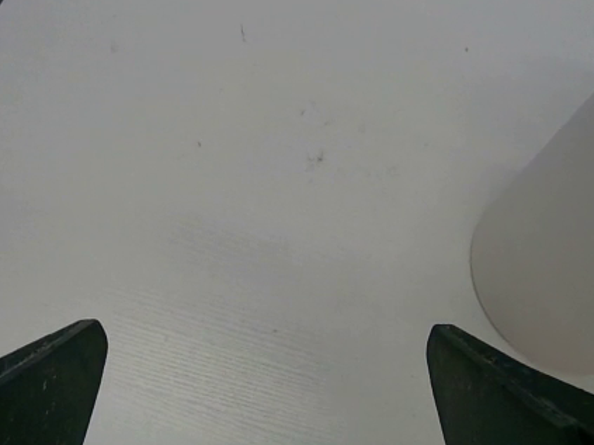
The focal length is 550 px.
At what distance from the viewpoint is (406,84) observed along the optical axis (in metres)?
0.48

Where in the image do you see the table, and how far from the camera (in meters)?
[264,136], 0.441 meters

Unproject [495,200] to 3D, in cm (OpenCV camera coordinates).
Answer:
(15.7, -1.7, 44.0)

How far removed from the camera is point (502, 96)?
0.49 m

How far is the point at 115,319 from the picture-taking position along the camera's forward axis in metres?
0.37

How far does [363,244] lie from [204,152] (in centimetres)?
14.1

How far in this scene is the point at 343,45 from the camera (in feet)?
1.61

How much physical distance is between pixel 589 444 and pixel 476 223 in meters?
0.38

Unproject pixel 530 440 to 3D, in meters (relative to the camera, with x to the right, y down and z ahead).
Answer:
(0.038, 0.035, 0.086)

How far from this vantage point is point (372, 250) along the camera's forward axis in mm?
415

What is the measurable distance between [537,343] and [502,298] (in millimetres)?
38

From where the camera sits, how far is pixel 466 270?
0.42 m

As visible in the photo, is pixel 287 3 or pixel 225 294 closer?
pixel 225 294

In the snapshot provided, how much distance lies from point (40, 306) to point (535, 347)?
0.34 metres

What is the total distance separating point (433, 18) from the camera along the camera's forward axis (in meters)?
0.52

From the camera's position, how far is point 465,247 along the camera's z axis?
0.43m

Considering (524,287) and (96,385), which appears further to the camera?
(524,287)

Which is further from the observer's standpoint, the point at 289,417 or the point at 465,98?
the point at 465,98
